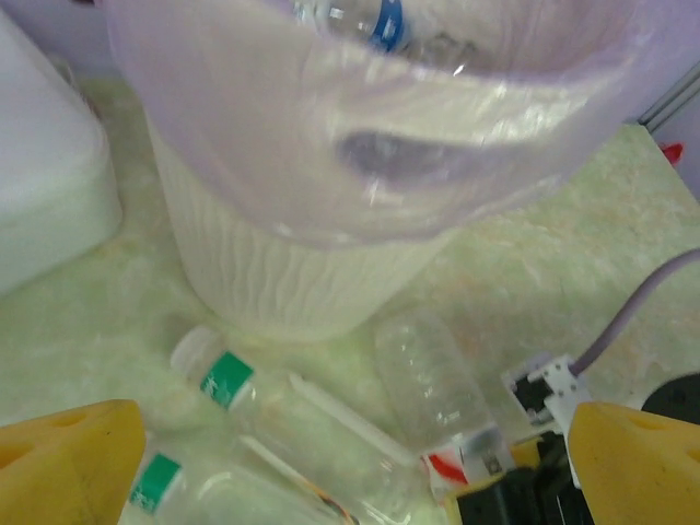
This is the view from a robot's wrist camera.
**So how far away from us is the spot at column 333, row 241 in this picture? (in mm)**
About 199 millimetres.

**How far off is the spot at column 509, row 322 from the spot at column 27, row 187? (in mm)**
About 449 millimetres.

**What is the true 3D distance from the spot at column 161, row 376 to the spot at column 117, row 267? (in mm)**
About 109 millimetres.

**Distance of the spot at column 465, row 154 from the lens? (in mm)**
About 164 millimetres.

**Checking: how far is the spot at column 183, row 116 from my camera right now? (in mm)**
About 174 millimetres.

